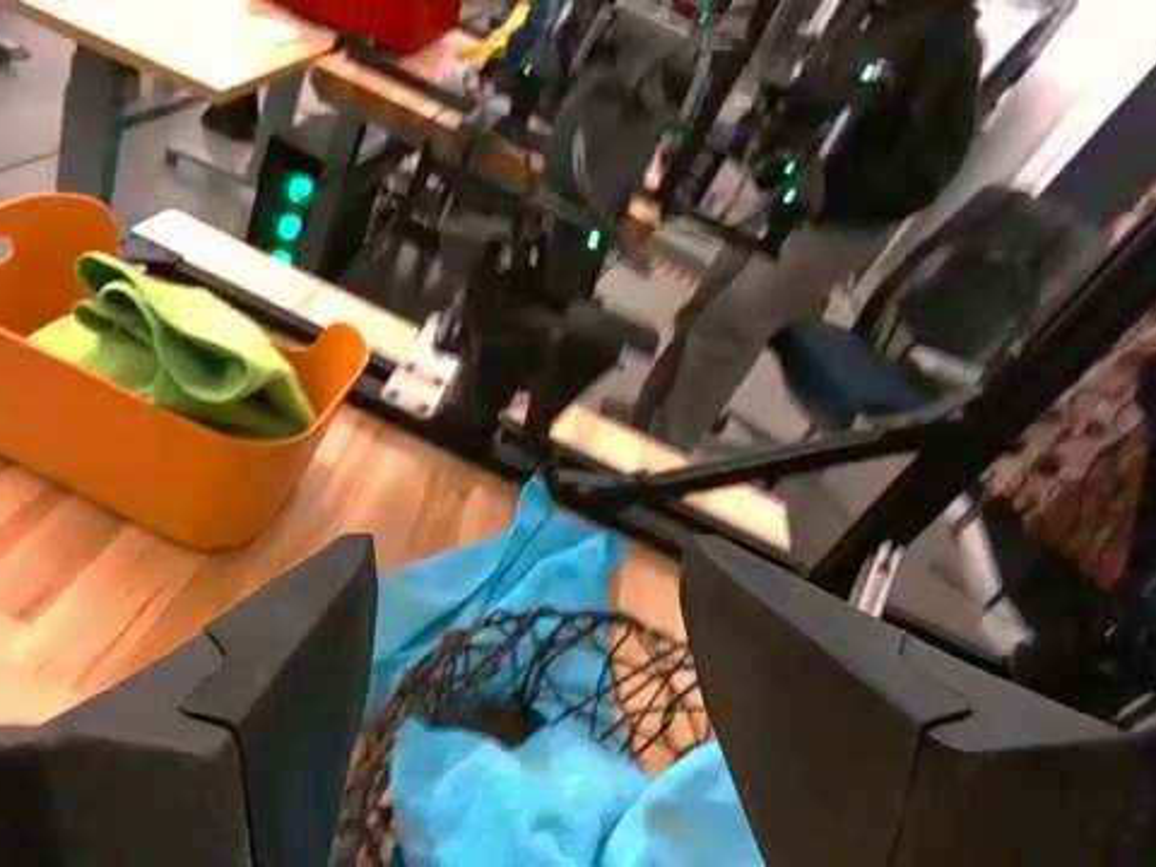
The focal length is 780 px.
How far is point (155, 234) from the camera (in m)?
0.812
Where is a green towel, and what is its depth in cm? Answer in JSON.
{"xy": [150, 333], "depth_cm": 45.4}
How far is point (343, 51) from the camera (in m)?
1.738
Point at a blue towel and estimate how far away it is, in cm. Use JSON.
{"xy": [540, 567], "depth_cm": 58.2}
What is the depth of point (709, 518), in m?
0.754
